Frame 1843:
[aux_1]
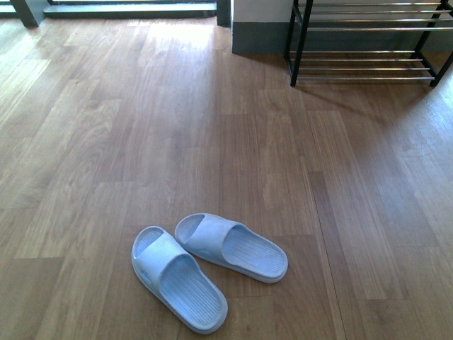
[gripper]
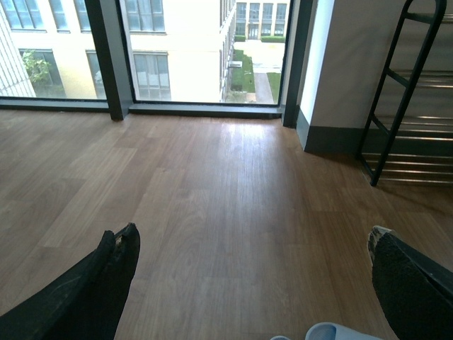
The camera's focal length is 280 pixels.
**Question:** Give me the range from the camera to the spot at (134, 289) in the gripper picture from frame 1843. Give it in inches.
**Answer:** approx. 24.0 inches

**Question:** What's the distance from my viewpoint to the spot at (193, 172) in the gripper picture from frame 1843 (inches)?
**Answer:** approx. 39.0 inches

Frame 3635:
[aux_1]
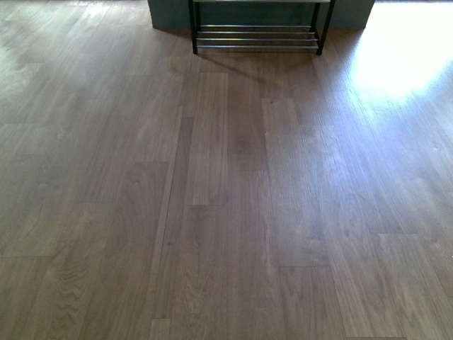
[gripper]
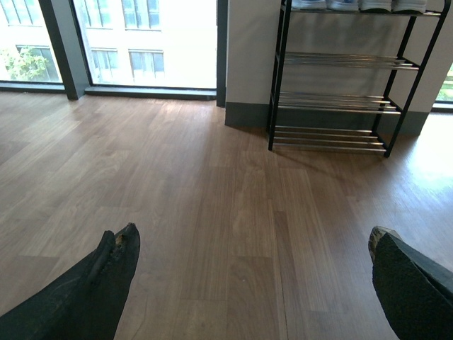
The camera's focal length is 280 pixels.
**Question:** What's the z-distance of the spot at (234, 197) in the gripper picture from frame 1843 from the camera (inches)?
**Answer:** approx. 33.9 inches

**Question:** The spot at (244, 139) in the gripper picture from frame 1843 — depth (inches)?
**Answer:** approx. 48.3 inches

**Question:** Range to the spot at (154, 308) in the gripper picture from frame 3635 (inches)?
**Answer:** approx. 22.6 inches

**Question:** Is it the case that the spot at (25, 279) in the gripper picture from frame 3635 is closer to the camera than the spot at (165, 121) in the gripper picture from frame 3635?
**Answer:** yep

